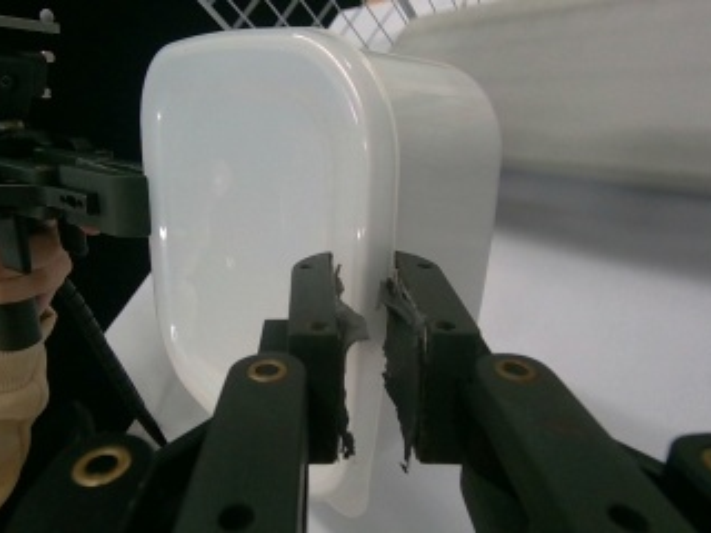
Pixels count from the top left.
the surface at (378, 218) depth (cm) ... 9.3
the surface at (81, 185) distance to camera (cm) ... 18.0
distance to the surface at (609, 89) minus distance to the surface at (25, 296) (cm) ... 6.1
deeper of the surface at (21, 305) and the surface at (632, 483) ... surface at (21, 305)
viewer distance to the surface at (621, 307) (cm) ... 23.7
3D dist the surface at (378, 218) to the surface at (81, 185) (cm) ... 14.3
